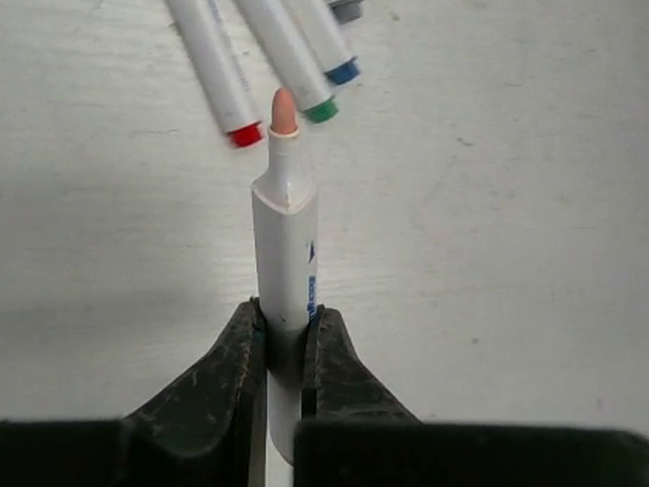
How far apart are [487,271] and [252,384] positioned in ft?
0.61

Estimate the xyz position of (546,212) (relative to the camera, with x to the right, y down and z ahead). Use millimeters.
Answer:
(98, -14, 270)

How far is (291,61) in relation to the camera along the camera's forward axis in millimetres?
207

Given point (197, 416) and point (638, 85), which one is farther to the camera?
point (638, 85)

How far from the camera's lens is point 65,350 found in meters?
0.21

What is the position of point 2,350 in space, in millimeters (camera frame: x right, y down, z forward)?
(-107, 35, 198)

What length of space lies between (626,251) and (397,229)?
0.411ft

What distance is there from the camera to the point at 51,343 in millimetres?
203

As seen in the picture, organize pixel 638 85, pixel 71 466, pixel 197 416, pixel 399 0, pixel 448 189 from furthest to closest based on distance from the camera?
pixel 638 85 → pixel 448 189 → pixel 399 0 → pixel 197 416 → pixel 71 466

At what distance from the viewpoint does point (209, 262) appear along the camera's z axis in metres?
0.22

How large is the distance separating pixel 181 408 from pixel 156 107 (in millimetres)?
142

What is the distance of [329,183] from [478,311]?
0.297 ft

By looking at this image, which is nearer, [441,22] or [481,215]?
[441,22]

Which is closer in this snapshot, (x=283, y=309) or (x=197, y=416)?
(x=197, y=416)

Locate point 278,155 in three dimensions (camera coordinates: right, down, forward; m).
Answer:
(-0.009, -0.018, 0.125)

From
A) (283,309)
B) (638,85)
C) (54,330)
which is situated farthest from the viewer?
(638,85)

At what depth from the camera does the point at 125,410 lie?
21.6 centimetres

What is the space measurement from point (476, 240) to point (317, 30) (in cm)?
11.0

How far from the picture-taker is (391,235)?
244mm

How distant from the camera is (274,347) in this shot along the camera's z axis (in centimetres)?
12.8

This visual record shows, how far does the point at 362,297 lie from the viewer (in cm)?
24.4

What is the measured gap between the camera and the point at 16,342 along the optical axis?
19.9 cm

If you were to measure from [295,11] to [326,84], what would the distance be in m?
0.03
